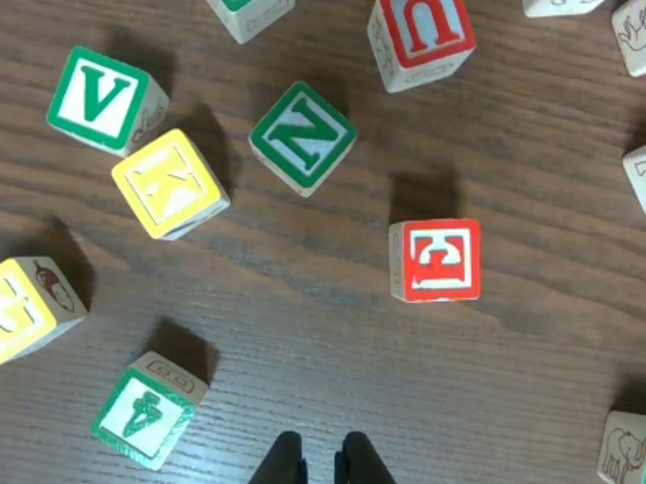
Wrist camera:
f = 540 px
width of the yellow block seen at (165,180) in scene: 0.031 metres
